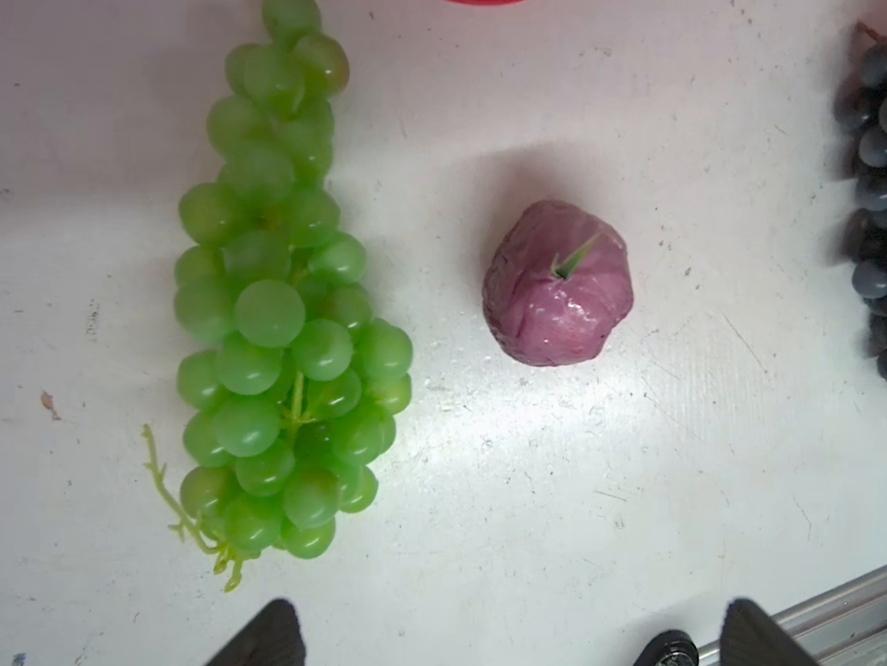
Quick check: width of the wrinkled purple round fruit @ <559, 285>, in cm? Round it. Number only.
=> 5
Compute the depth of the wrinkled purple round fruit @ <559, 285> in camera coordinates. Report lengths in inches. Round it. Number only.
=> 7
